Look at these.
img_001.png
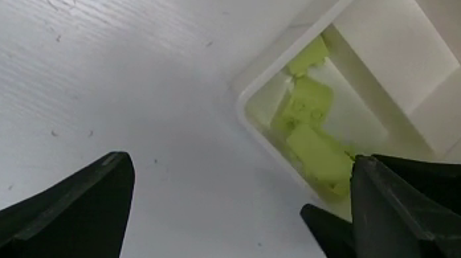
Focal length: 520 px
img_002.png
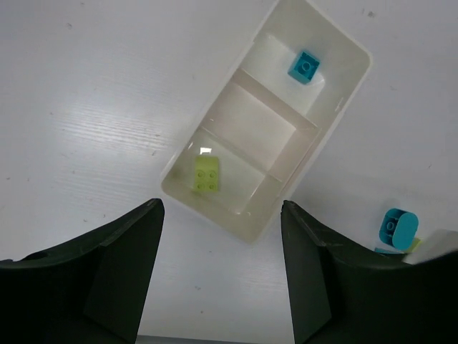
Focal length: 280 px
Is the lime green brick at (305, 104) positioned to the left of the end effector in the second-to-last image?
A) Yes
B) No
B)

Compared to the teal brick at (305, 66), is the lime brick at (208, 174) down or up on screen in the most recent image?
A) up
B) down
B)

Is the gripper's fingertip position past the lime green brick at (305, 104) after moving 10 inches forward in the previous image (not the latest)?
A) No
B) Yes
B)

